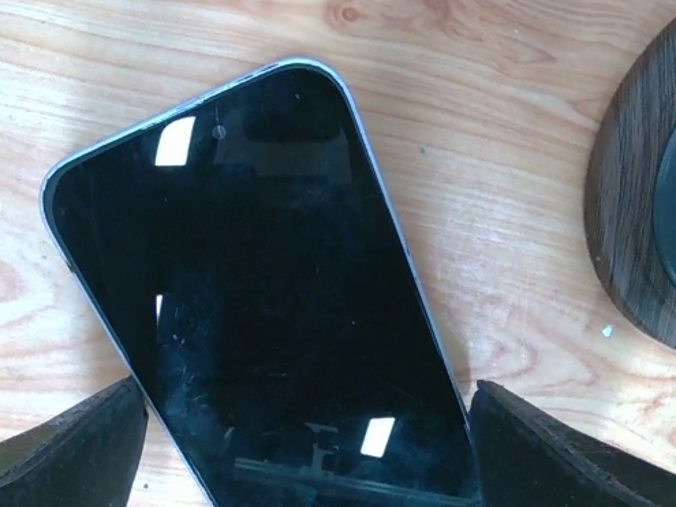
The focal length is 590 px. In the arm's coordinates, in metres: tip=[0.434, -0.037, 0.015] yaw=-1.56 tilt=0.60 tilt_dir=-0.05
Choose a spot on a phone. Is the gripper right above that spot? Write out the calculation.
Phone: pixel (221, 219)
Where the gripper would land: (305, 393)
Offset right in the image ~ -0.020 m
Offset up in the image ~ 0.044 m
Image right, in the arm's axes = (cos(yaw), sin(yaw)) = (cos(-1.56), sin(-1.56)) = (0.011, -1.000)
Image up, in the arm's axes = (-sin(yaw), cos(yaw)) = (1.000, 0.011)
Move = offset right * image right + offset up * image up = -0.020 * (0.011, -1.000) + 0.044 * (1.000, 0.011) = (0.044, 0.020) m
Goal = tip + move = (0.434, -0.037) + (0.044, 0.020) = (0.478, -0.017) m
Distance to move = sqrt(0.044**2 + 0.020**2) = 0.048 m
Lined up (within 0.02 m)? 0.048 >= 0.02, so no
